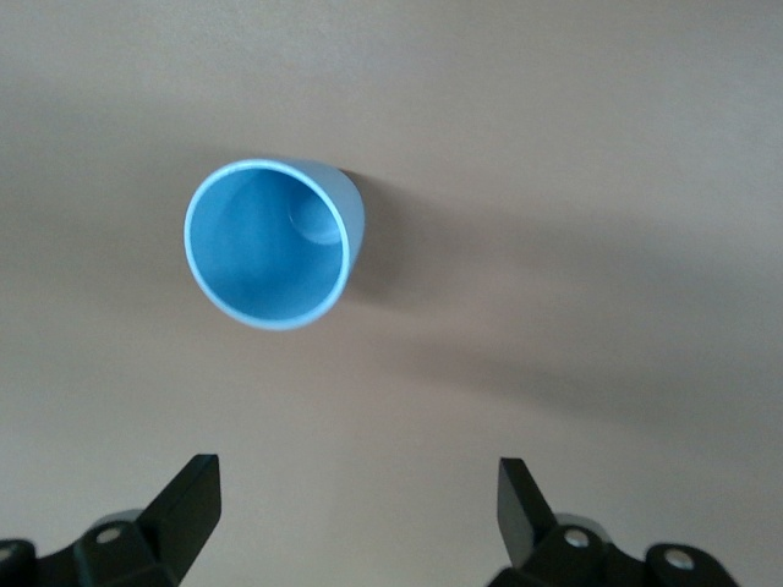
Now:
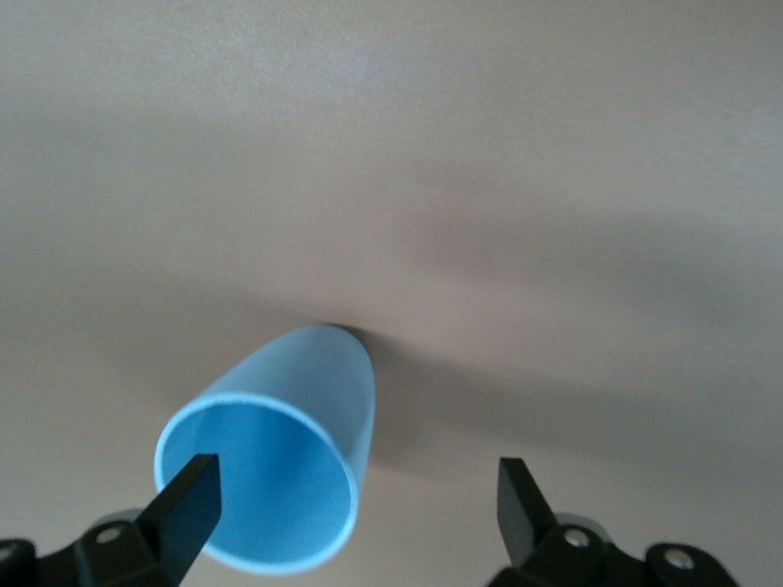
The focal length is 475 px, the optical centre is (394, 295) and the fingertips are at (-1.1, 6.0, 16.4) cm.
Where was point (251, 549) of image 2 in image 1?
[250, 306]
